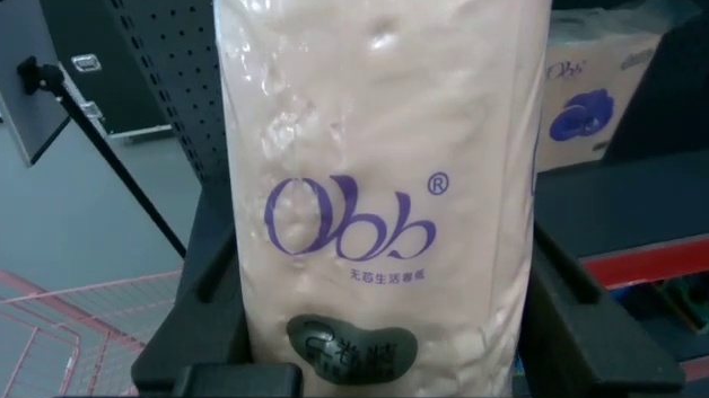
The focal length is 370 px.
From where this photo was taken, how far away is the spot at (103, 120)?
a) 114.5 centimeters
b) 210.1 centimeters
b)
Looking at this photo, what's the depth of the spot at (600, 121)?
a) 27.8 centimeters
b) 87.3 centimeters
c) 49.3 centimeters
c)
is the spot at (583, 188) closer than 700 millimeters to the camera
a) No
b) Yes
b)
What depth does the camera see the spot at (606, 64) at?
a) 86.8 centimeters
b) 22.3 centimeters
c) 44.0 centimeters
c)
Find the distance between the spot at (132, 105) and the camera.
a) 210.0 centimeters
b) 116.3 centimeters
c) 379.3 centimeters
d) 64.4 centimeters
a)
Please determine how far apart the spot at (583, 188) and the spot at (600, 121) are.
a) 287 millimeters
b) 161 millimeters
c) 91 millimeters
c)
